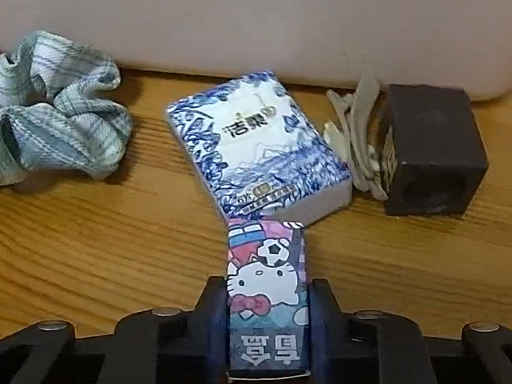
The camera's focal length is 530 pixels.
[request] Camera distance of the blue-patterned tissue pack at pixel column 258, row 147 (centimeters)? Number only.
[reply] 18.6
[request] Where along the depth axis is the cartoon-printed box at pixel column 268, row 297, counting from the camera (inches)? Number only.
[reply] 5.0
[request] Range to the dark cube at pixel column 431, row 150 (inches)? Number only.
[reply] 6.9
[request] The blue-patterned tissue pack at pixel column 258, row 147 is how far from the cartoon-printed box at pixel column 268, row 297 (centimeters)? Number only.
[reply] 7.2
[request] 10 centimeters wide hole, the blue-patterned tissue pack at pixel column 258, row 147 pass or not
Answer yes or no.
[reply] yes
